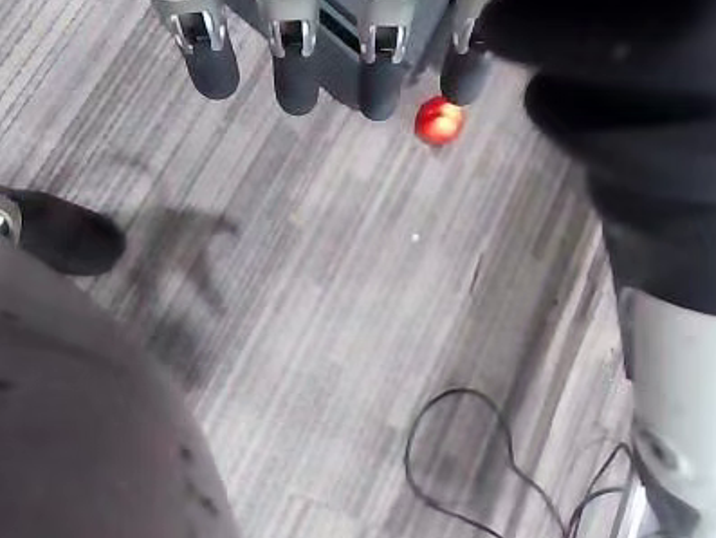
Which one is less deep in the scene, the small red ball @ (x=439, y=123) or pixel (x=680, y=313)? pixel (x=680, y=313)
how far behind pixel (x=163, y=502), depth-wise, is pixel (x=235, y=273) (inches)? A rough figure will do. 18
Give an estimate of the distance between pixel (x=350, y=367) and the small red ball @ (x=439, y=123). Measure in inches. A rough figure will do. 13
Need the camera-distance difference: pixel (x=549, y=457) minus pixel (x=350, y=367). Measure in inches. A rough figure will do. 6
